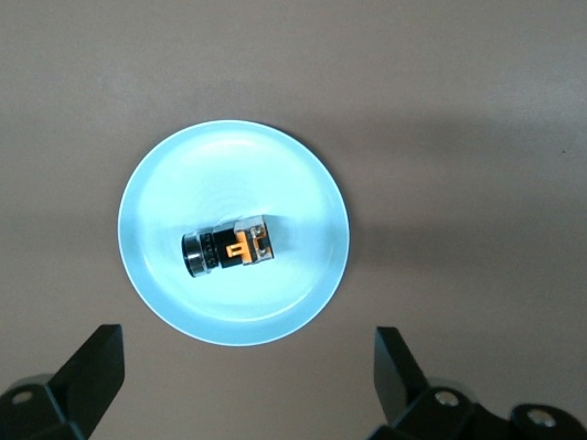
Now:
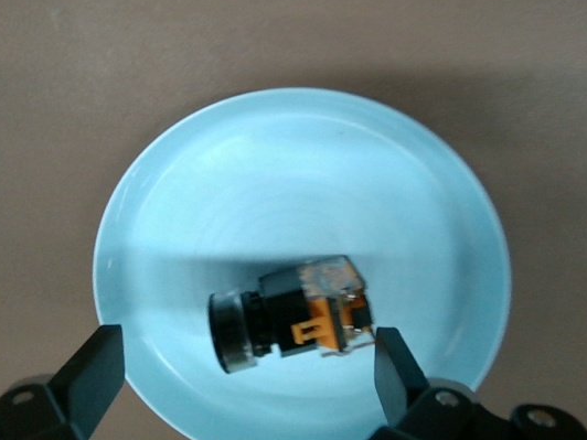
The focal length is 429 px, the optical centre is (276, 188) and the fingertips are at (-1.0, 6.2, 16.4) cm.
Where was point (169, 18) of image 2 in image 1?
[163, 81]
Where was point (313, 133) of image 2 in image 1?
[244, 145]
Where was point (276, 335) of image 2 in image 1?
[218, 253]
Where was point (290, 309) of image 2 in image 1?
[225, 238]
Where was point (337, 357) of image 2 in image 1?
[252, 265]
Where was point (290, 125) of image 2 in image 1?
[230, 140]
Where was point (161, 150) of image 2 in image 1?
[156, 154]
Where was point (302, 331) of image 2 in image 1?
[232, 250]
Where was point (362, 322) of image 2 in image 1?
[265, 246]
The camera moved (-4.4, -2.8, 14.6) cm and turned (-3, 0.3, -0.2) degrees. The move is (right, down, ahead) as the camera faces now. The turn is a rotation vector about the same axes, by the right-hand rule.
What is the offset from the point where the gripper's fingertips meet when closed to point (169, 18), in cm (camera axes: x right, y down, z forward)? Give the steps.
In image 1: (163, 81)
Lens distortion: small
Corrected for the turn = (163, 81) rotated by (3, -0.3, 0.2) degrees = (159, 56)
Disparity in y = 56 - 18 = 38 px
Pixels from centre = 56 - 188 = -132 px
Depth = (focal length * move down - pixels from centre * move ahead) / disparity = (429 * (-2.8) - (-132) * 14.6) / 38 = (-1201.2 - (-1927.2)) / 38 = 726 / 38 = 19.1 cm
Right of the camera = (x - centre x) * depth / focal length = (169 - 276) * 19.1 / 429 = -4.8 cm
Down from the camera = (y - centre y) * depth / focal length = (18 - 188) * 19.1 / 429 = -7.6 cm
Offset = (right, down, depth) - fingertips = (-4.8, -7.6, 19.1) - (-1.0, 6.2, 16.4) = (-3.8, -13.8, 2.7) cm
Between the fingers? no
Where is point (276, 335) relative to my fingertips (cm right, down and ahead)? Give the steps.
In image 1: (218, 253)
Lens distortion: small
Corrected for the turn = (218, 253) rotated by (3, -0.3, 0.2) degrees = (216, 230)
Disparity in y = 230 - 335 = -105 px
Pixels from centre = 230 - 188 = 42 px
Depth = (focal length * move down - pixels from centre * move ahead) / disparity = (429 * (-2.8) - 42 * 14.6) / (-105) = (-1201.2 - 613.2) / (-105) = -1814.4 / (-105) = 17.3 cm
Right of the camera = (x - centre x) * depth / focal length = (276 - 276) * 17.3 / 429 = 0.0 cm
Down from the camera = (y - centre y) * depth / focal length = (335 - 188) * 17.3 / 429 = 5.9 cm
Offset = (right, down, depth) - fingertips = (0.0, 5.9, 17.3) - (-1.0, 6.2, 16.4) = (1.0, -0.3, 0.9) cm
Between the fingers? maybe
